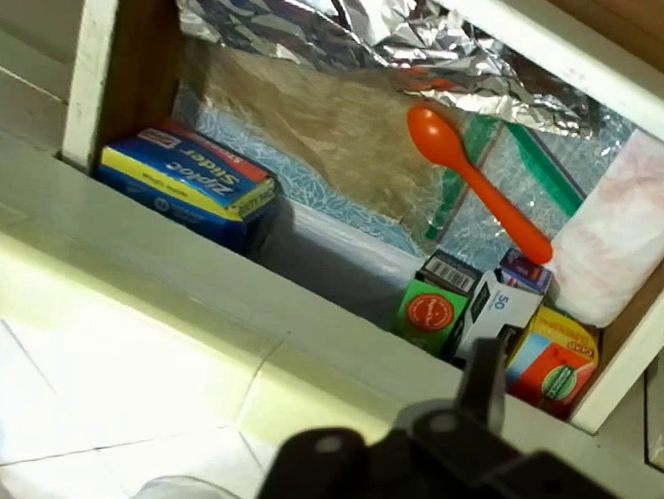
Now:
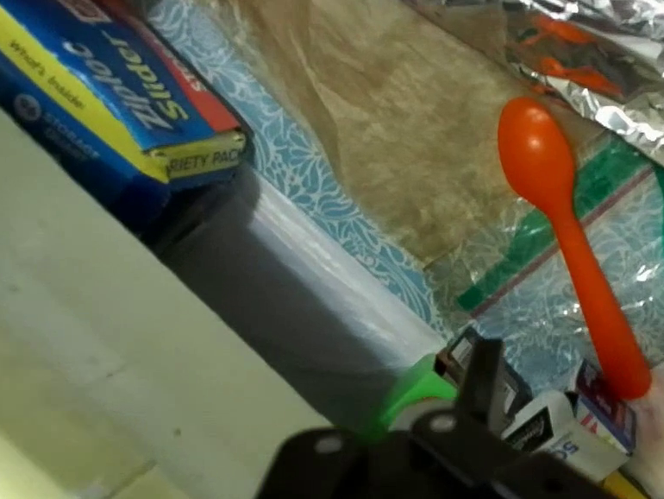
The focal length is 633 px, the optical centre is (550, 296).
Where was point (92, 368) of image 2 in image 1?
[244, 313]
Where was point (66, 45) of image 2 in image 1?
[167, 165]
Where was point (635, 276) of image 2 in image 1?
[520, 189]
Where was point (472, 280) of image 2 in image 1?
[428, 221]
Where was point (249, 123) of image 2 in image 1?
[272, 170]
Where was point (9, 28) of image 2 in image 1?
[139, 167]
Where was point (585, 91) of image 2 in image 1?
[445, 93]
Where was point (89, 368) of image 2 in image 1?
[243, 314]
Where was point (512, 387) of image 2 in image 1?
[472, 277]
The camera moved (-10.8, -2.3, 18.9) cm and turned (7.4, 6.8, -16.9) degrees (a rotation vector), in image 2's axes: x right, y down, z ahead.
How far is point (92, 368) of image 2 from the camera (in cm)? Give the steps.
In image 1: (244, 313)
Lens distortion: small
With the camera's turn undone = (244, 313) rotated by (-7.4, -6.8, 16.9) degrees = (142, 290)
Disparity in y = 290 - 368 = -78 px
Pixels from centre = 290 - 296 = -6 px
Depth = (focal length * move down - pixels from centre * move ahead) / disparity = (633 * (-2.3) - (-6) * 18.9) / (-78) = (-1455.9 - (-113.4)) / (-78) = -1342.5 / (-78) = 17.2 cm
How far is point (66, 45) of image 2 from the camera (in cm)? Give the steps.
In image 1: (167, 165)
Lens distortion: small
With the camera's turn undone = (167, 165) rotated by (-7.4, -6.8, 16.9) degrees = (118, 119)
Disparity in y = 119 - 45 = 74 px
Pixels from centre = 119 - 296 = -177 px
Depth = (focal length * move down - pixels from centre * move ahead) / disparity = (633 * (-2.3) - (-177) * 18.9) / 74 = (-1455.9 - (-3345.3)) / 74 = 1889.4 / 74 = 25.5 cm
